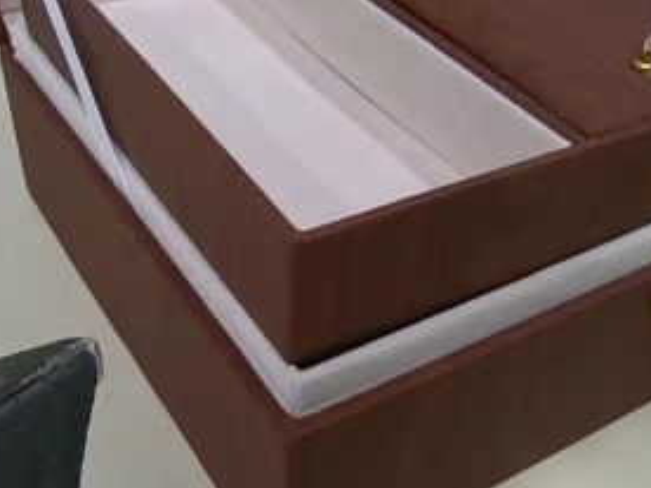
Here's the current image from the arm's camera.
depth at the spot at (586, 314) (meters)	0.19
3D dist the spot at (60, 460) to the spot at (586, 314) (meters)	0.13
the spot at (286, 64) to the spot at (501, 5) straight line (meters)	0.06
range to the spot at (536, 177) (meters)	0.17
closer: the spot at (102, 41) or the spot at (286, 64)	spot at (102, 41)
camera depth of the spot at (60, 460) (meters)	0.09
